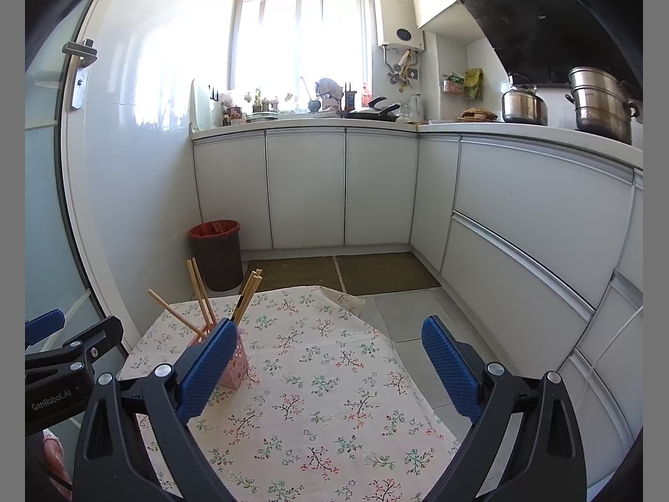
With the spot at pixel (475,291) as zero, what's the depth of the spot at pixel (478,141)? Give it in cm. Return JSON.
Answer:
{"value_cm": -12.0}
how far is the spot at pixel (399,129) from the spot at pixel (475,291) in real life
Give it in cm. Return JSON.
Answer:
{"value_cm": 87.0}
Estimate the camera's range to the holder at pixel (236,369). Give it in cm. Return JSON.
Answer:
{"value_cm": 36.8}
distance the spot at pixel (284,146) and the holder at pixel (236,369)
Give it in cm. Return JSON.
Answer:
{"value_cm": 103.2}
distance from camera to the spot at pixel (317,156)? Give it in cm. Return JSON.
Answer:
{"value_cm": 112.2}
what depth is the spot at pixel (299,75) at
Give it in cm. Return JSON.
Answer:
{"value_cm": 142.7}
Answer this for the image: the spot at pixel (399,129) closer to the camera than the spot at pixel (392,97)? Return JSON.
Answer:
{"value": true}
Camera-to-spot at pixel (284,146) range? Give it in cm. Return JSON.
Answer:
{"value_cm": 107.9}
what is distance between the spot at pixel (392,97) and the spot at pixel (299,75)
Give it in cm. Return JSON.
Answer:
{"value_cm": 73.1}
